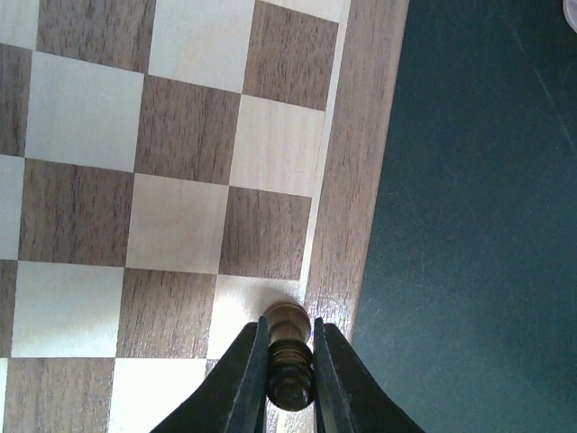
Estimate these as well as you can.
(1) How far away from the viewer does the round-topped dark brown chessman at <289, 374> sit (centimetres)? Answer in a sentence.
Solution: It's roughly 8.3 cm from the lens.
